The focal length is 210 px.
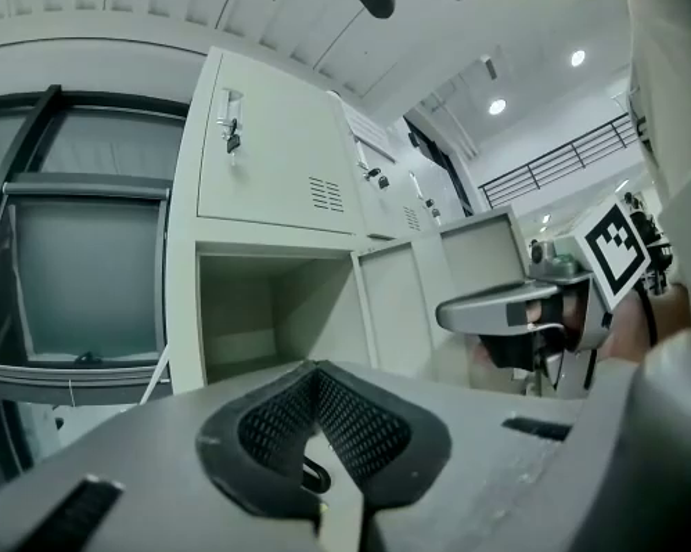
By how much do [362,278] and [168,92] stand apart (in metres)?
1.488

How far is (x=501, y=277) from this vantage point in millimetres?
275

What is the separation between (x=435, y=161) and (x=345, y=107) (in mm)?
4942

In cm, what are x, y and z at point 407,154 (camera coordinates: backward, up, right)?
(-70.2, 44.4, 24.3)

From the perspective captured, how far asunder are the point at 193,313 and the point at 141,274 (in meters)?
0.851

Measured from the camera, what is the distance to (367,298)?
13.92 inches

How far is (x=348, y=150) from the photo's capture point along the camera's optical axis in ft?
1.392

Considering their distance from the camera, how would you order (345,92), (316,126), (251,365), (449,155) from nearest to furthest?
(316,126)
(251,365)
(345,92)
(449,155)

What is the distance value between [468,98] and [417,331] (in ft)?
19.780

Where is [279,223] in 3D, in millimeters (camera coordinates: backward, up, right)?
(-269, 72, -90)

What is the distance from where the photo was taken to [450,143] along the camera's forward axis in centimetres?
462.5

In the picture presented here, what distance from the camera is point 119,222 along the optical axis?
56.7cm

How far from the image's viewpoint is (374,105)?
53.39 inches

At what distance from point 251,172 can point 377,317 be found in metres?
0.298

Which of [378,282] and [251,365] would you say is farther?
[251,365]

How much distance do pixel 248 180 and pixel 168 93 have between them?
1316mm

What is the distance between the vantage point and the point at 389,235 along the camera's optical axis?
1.459ft

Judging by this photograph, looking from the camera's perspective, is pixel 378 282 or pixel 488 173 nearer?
pixel 378 282

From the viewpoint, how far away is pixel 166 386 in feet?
1.831

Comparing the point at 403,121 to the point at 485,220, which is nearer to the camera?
the point at 485,220

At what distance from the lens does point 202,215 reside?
0.199 meters

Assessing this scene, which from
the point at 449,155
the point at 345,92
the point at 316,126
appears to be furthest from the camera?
the point at 449,155

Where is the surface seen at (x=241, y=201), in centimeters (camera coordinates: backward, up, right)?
(-23.7, 9.7, -13.2)
